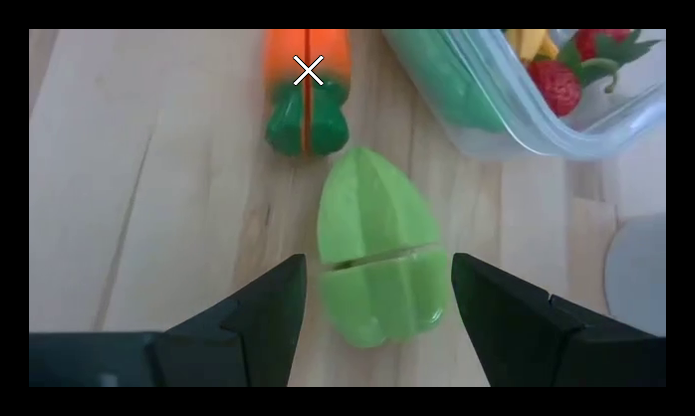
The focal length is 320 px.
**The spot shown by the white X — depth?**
~127 millimeters

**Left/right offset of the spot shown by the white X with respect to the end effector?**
Left: 27 millimeters

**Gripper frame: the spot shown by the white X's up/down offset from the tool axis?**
Up: 63 millimeters

